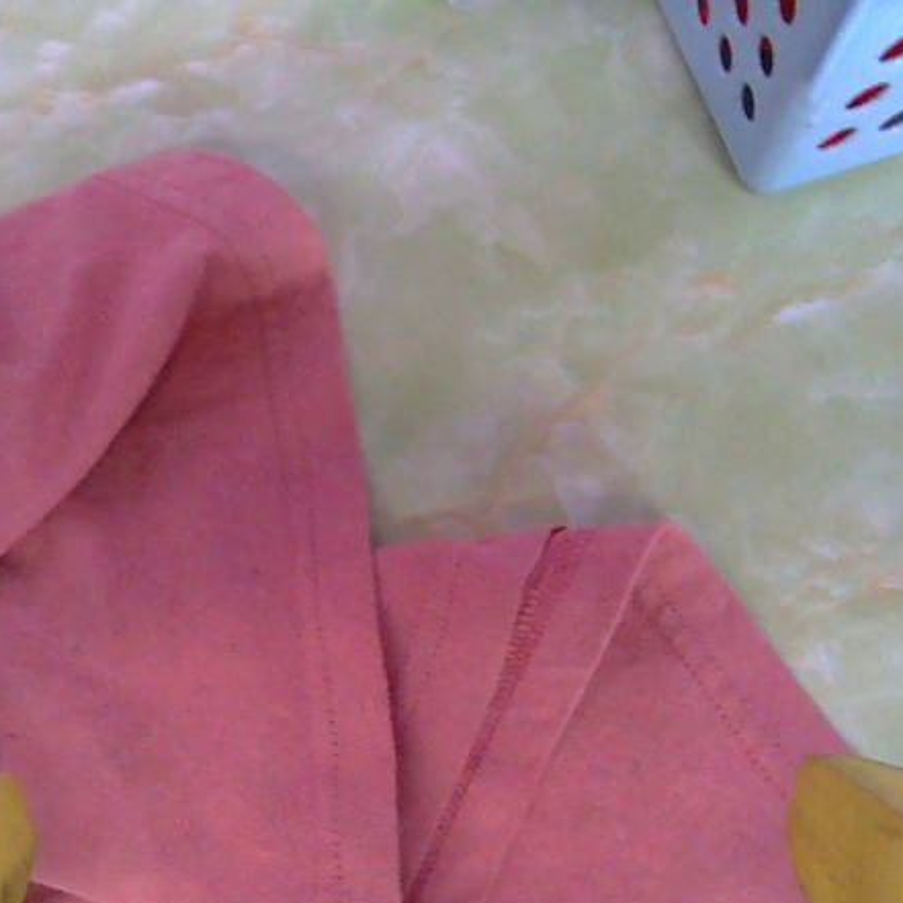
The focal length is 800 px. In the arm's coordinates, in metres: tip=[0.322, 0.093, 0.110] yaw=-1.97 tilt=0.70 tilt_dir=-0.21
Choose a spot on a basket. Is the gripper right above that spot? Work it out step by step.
Basket: pixel (818, 87)
Going straight down, the gripper lands at: (471, 749)
Error right in the image ≈ 0.080 m
Error up in the image ≈ 0.129 m
Image right, in the arm's axes = (cos(yaw), sin(yaw)) = (cos(-1.97), sin(-1.97)) = (-0.389, -0.921)
Image up, in the arm's axes = (-sin(yaw), cos(yaw)) = (0.921, -0.389)
Move = error right × image right + error up × image up = 0.080 × (-0.389, -0.921) + 0.129 × (0.921, -0.389) = (0.088, -0.124) m
Target = tip + move = (0.322, 0.093) + (0.088, -0.124) = (0.410, -0.031) m
Length of the move = √(0.088² + (-0.124)²) = 0.152 m
Lined up (within 0.02 m)? 0.152 ≥ 0.02, so no
